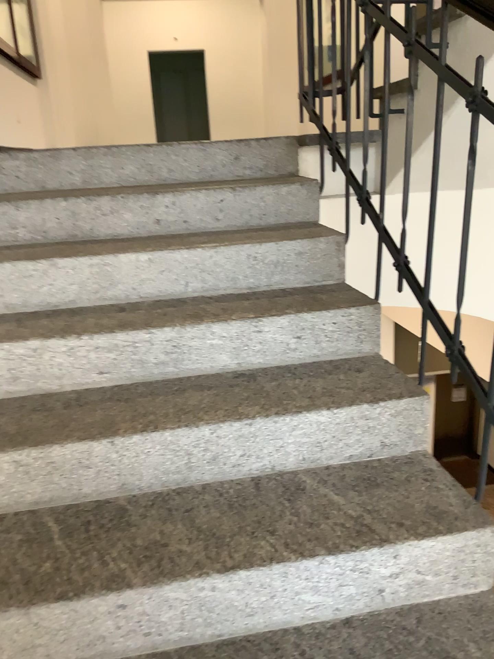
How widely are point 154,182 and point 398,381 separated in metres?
1.23

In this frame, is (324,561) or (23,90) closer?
(324,561)

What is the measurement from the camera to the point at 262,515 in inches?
46.3

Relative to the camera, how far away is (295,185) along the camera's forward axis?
7.11 ft

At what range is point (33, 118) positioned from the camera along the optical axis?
4.82 metres

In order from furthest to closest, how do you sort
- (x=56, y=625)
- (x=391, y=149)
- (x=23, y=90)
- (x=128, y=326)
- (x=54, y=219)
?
1. (x=23, y=90)
2. (x=391, y=149)
3. (x=54, y=219)
4. (x=128, y=326)
5. (x=56, y=625)

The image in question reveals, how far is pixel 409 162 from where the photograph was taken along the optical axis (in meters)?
2.18

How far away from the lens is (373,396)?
1369mm

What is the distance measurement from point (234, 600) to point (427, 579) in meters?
0.40

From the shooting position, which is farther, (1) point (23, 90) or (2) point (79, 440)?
(1) point (23, 90)

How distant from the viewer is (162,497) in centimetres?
126

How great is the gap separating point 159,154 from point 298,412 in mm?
1401

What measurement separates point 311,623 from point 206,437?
0.44 m

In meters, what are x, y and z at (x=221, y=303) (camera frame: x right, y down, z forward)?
(-0.08, -0.06, 1.68)

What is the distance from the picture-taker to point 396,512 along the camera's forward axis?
1.15 metres

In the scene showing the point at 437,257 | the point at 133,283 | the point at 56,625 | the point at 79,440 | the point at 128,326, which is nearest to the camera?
the point at 56,625

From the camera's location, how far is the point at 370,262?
2.45m

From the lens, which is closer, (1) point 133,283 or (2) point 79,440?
(2) point 79,440

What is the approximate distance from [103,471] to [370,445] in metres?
0.65

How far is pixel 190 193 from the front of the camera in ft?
6.64

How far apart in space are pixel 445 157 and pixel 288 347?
42.3 inches

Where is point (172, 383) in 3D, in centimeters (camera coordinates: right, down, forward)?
(-20, 17, 149)

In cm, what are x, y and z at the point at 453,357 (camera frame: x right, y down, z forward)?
(50, 9, 133)
